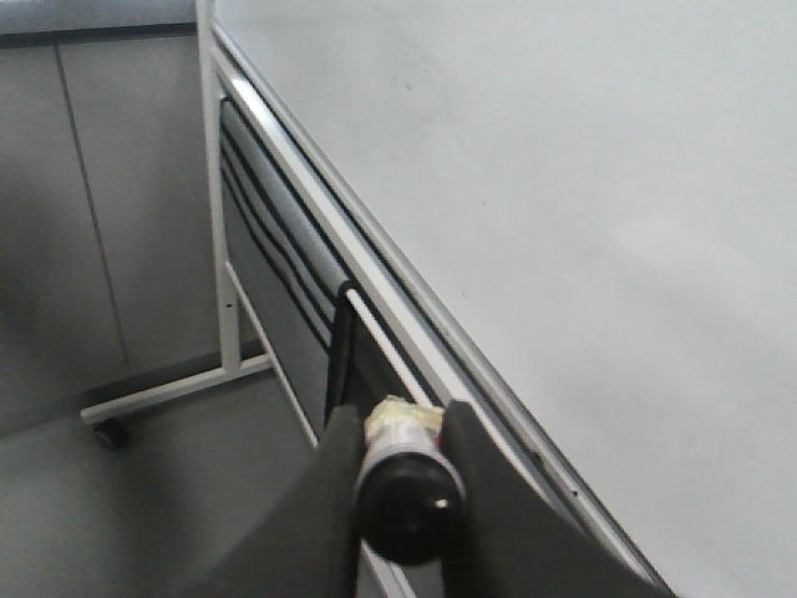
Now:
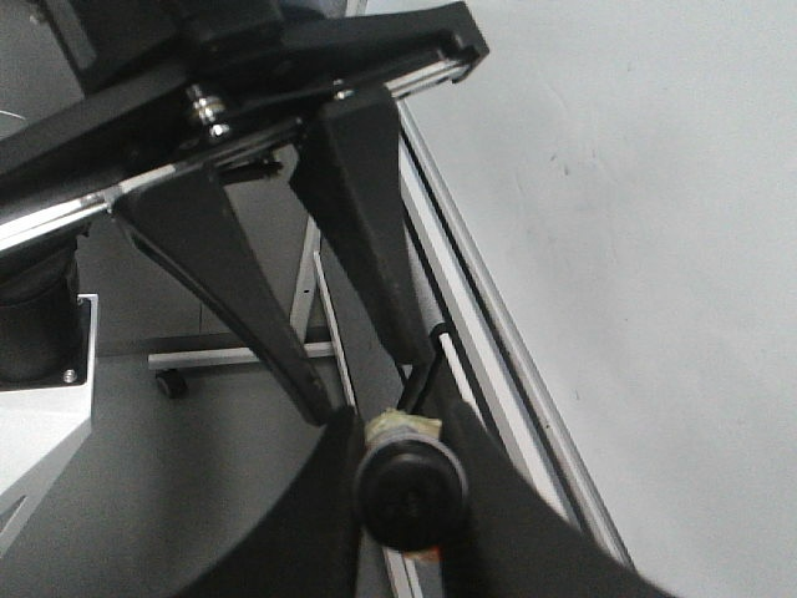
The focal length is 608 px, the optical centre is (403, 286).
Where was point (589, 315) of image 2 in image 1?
[455, 213]
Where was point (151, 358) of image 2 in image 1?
[84, 413]
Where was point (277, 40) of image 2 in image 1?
out of view
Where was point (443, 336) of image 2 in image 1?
[350, 293]
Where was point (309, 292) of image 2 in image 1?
[232, 306]
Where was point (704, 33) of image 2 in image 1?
out of view
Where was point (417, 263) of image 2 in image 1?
[311, 230]
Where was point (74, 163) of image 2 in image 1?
moved
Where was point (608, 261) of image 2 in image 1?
[457, 155]
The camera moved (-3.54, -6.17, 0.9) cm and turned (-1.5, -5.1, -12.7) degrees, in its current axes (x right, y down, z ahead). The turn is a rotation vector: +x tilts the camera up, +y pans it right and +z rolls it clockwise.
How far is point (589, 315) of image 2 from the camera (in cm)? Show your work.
In image 1: (455, 213)
Lens distortion: small
With the camera's turn undone = (455, 213) rotated by (1.5, 5.1, 12.7) degrees = (527, 215)
Parallax in y = 215 - 315 = -100 px
Pixels from centre = 215 - 286 = -71 px
Depth = (focal length × move down - pixels from centre × move ahead) / parallax = (608 × (-6.17) - (-71) × 0.9) / (-100) = (-3751.36 - (-63.9)) / (-100) = -3687.46 / (-100) = 36.9 cm
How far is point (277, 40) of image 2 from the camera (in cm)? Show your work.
In image 1: out of view, so can't triangulate
Depth by eye ≈ 14.3 cm
